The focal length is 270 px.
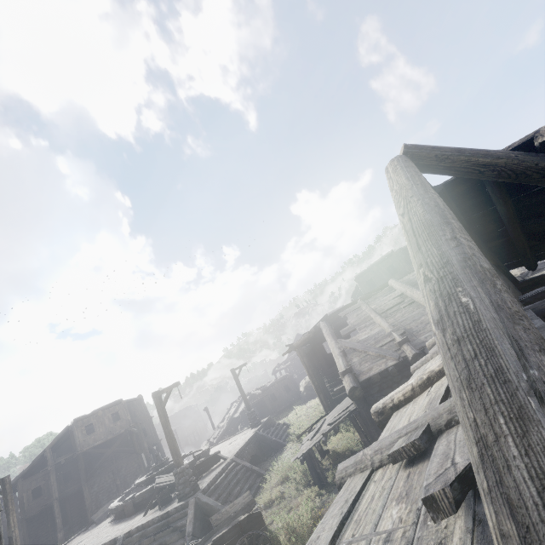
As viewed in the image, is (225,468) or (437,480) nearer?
(437,480)

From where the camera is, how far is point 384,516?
216cm

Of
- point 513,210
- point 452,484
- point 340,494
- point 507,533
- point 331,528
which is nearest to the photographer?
point 507,533

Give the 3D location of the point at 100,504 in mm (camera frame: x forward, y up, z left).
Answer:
(26219, -22327, 16510)

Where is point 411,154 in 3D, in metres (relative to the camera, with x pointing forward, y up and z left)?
(4.60, 1.99, -2.35)

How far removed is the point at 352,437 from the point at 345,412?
3.47 m

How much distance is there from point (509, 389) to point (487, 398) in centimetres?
8

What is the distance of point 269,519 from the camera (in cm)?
982

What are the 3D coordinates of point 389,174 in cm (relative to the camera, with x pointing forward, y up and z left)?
(425, 152, -183)

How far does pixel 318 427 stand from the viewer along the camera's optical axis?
1189 centimetres

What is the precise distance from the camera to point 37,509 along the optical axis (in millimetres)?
25828

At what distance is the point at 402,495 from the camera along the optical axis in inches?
88.5

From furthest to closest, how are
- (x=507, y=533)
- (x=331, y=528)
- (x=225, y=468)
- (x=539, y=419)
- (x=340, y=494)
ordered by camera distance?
(x=225, y=468), (x=340, y=494), (x=331, y=528), (x=539, y=419), (x=507, y=533)

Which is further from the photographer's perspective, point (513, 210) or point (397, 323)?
point (397, 323)

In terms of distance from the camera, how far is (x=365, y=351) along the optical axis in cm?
1138

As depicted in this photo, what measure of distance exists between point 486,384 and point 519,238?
21.6 feet

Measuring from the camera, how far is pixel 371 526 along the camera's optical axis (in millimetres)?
2166

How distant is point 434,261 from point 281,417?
32.0 m

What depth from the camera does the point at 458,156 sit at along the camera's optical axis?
4.42 m

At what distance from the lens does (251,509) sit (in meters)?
9.55

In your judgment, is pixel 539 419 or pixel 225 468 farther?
pixel 225 468

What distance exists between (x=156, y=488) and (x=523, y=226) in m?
17.8

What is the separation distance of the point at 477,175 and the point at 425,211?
2.93 m
